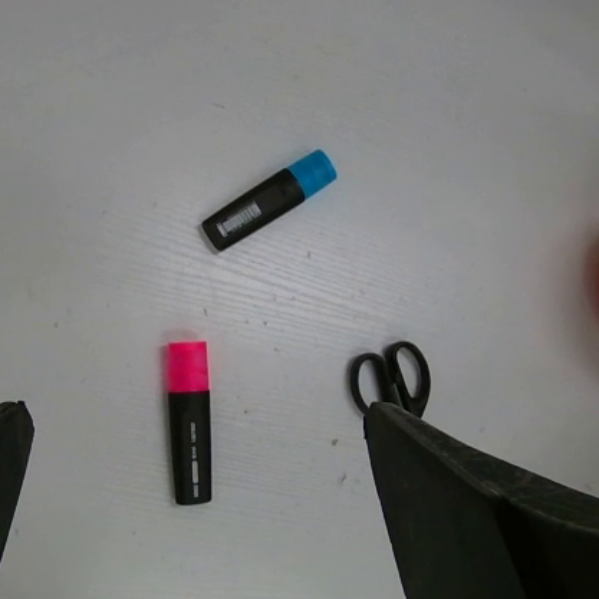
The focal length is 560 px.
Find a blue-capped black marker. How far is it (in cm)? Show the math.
Location: (270, 200)
Endpoints: (260, 185), (279, 216)
Apparent size = sqrt((279 - 260)**2 + (216 - 185)**2) = 36 px
Physical size ~ 2.4 cm
Distance from the camera = focal length * physical size / apparent size = 560 * 2.4 / 36 = 37.3 cm
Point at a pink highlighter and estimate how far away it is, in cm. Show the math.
Location: (188, 358)
Endpoints: (186, 342), (192, 504)
Apparent size = sqrt((192 - 186)**2 + (504 - 342)**2) = 162 px
Physical size ~ 10.3 cm
Distance from the camera = focal length * physical size / apparent size = 560 * 10.3 / 162 = 35.6 cm
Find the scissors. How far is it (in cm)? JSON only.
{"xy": [392, 387], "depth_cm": 41.0}
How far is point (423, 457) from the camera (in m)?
0.11
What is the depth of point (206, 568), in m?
0.37
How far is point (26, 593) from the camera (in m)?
0.34
